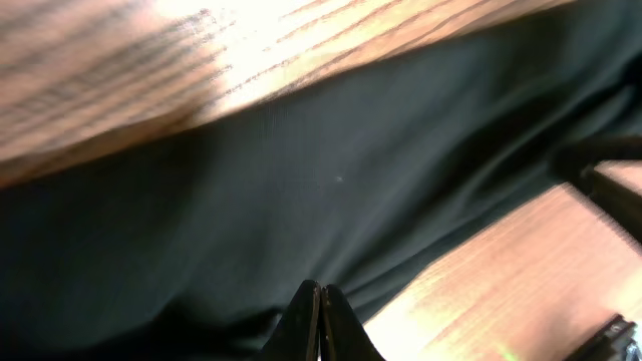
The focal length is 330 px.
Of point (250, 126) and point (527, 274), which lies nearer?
point (250, 126)

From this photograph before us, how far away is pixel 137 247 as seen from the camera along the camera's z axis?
14.1 cm

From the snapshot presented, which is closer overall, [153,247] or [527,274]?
[153,247]

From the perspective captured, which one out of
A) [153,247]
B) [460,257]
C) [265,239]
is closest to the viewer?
[153,247]

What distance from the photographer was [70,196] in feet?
0.412

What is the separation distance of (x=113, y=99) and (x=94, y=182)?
0.033m

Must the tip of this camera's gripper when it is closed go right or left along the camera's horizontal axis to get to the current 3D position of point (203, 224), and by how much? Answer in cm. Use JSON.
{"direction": "left", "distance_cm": 5.4}

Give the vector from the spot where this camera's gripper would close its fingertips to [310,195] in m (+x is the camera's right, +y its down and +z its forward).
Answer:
(-0.006, -0.027, 0.073)

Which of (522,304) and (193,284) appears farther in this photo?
(522,304)

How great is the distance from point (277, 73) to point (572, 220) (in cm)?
29.6

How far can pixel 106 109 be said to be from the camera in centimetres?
12.3

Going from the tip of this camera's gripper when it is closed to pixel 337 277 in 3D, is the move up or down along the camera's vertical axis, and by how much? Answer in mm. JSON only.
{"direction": "down", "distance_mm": 23}

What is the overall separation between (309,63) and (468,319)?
249mm

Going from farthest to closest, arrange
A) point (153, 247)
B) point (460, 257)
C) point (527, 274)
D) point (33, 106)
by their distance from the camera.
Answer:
1. point (527, 274)
2. point (460, 257)
3. point (153, 247)
4. point (33, 106)

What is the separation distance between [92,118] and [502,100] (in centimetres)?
21.8

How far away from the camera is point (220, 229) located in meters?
0.154

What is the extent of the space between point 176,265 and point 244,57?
0.322ft

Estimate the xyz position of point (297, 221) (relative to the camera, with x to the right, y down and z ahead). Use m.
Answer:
(-0.013, 0.020, 0.169)

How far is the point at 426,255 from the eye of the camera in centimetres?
22.4

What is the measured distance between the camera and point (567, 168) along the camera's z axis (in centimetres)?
14.9

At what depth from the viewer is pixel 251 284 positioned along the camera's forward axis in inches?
6.67

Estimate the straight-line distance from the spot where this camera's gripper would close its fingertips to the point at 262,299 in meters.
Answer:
0.090

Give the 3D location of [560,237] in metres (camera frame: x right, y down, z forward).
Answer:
(0.214, 0.050, 0.291)

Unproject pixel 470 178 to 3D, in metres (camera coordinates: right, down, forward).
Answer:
(0.097, -0.002, 0.214)

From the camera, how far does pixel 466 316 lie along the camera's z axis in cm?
27.1

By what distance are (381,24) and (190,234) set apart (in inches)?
5.28

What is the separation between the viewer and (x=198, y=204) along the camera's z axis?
0.147m
